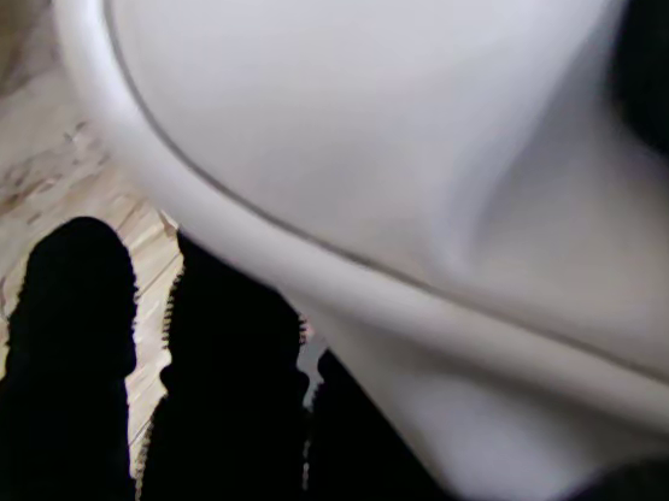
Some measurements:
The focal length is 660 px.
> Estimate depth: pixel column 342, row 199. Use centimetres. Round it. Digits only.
7
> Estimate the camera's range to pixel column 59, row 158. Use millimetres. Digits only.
113
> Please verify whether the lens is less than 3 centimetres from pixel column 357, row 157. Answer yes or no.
no
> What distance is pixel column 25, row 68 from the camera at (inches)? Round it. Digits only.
4
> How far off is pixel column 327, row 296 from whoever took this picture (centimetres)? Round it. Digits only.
6
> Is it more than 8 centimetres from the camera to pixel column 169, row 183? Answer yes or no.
no
